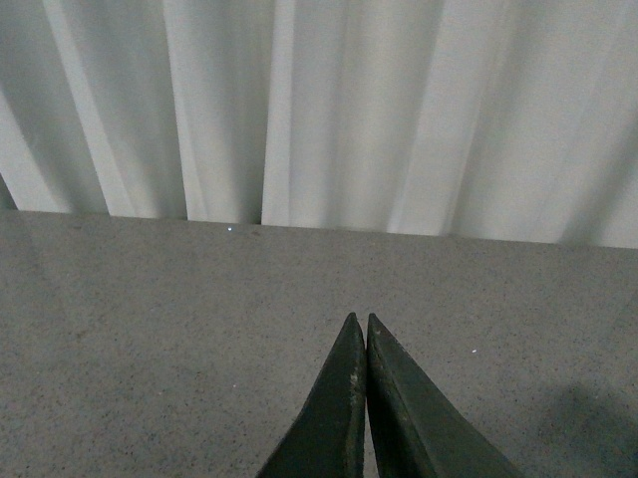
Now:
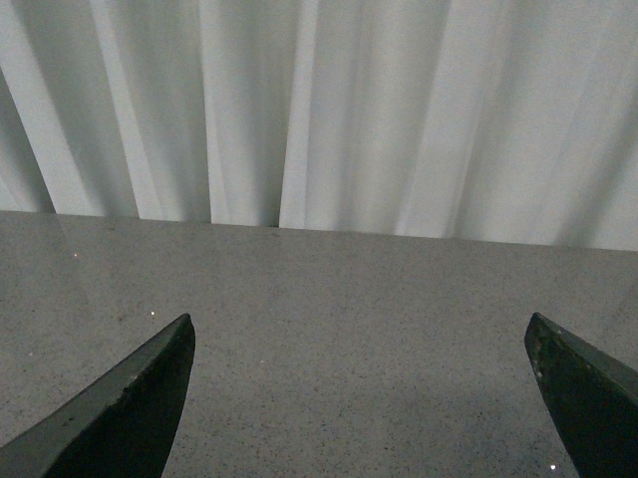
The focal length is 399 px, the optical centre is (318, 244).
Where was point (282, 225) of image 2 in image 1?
[265, 222]
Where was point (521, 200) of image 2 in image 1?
[525, 195]
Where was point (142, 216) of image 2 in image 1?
[111, 212]
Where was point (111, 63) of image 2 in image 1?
[62, 42]
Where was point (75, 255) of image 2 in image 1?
[35, 259]
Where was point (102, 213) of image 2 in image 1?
[67, 209]
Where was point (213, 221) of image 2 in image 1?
[190, 218]
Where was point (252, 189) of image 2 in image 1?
[230, 184]
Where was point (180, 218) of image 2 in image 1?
[154, 214]
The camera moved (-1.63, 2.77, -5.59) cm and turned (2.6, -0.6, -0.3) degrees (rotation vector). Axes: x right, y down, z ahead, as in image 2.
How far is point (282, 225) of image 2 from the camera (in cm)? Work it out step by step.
Same point in image 1: (265, 222)
Lens distortion: small
Corrected for the turn = (265, 222) rotated by (-2.6, 0.6, 0.3) degrees = (269, 240)
Parallax in y = 240 - 225 = 15 px
Pixels from centre = 240 - 244 = -4 px
Depth = (focal length * move down - pixels from centre * move ahead) / parallax = (399 * 2.77 - (-4) * (-5.59)) / 15 = (1105.23 - 22.36) / 15 = 1082.87 / 15 = 72.2 cm
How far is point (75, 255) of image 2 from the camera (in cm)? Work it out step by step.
Same point in image 1: (35, 259)
Lens distortion: small
Corrected for the turn = (35, 259) rotated by (-2.6, 0.6, 0.3) degrees = (40, 276)
Parallax in x = 40 - 75 = -35 px
Pixels from centre = 40 - 318 = -278 px
Depth = (focal length * move right - pixels from centre * move ahead) / parallax = (399 * (-1.63) - (-278) * (-5.59)) / (-35) = (-650.37 - 1554.02) / (-35) = -2204.39 / (-35) = 63.0 cm
